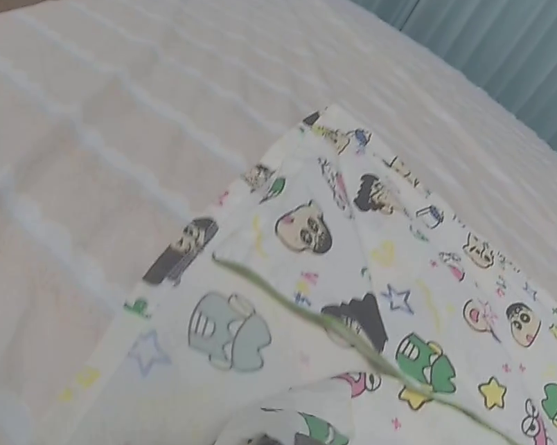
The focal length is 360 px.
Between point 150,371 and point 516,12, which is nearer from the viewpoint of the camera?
point 150,371

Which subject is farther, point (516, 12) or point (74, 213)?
point (516, 12)

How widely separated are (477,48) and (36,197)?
60.11 inches

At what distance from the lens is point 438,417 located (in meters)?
0.18

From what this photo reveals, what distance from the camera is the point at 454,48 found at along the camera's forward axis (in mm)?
1255

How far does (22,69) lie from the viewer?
0.891 feet

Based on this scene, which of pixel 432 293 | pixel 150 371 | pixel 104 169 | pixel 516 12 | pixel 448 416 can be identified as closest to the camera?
pixel 150 371

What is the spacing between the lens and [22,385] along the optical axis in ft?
0.42

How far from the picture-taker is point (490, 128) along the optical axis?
2.413 ft

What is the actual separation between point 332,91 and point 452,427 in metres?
0.41

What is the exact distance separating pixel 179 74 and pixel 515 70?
140.0 cm

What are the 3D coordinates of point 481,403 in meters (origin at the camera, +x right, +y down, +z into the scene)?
(0.138, 0.121, 0.203)

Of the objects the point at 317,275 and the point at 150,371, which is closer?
the point at 150,371

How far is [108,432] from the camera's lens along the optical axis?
130 millimetres

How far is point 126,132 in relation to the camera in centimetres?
26.5

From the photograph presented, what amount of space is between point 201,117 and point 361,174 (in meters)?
0.16

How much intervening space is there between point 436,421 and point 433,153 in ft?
1.26

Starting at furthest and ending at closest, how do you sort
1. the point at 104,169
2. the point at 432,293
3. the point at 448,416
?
the point at 432,293 > the point at 104,169 > the point at 448,416

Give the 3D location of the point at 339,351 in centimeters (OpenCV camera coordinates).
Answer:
(3.5, 7.3, 19.3)

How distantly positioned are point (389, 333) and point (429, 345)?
0.108 ft

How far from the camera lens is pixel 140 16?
1.394 feet

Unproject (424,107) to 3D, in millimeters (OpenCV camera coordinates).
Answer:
(256, -207, 596)

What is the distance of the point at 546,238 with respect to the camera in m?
0.47
